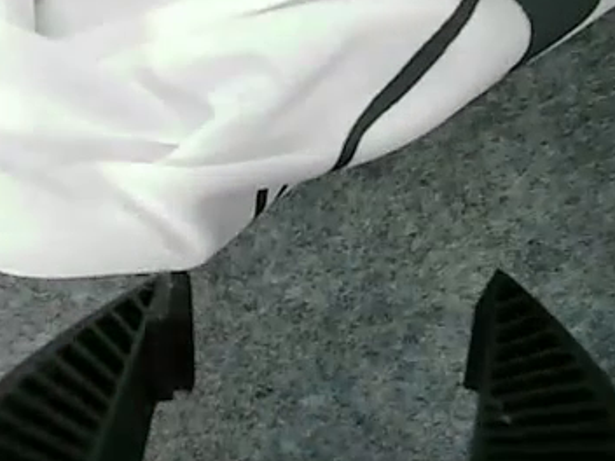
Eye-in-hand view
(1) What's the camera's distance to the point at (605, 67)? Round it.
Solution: Around 6 inches.
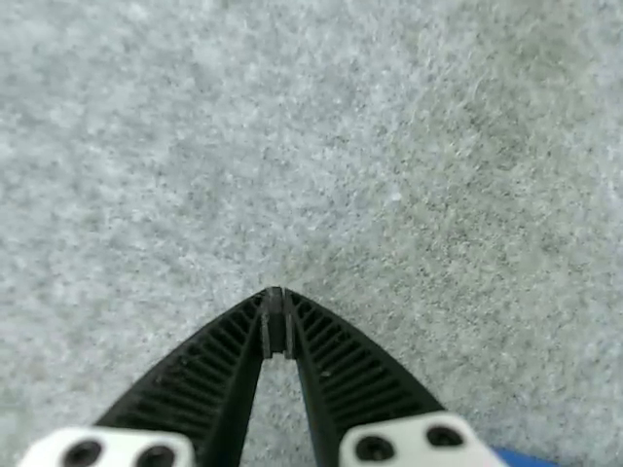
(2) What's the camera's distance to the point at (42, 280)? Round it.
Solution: Around 5 inches.
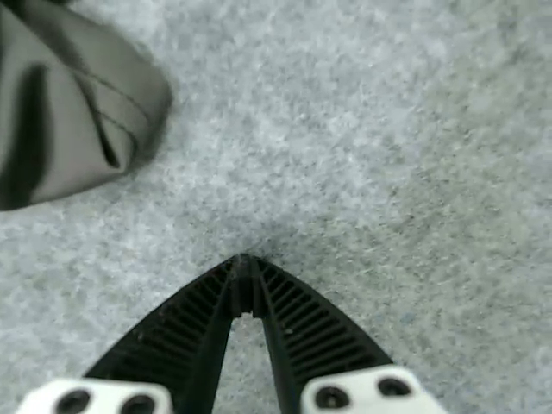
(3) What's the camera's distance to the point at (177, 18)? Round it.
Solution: Around 4 inches.
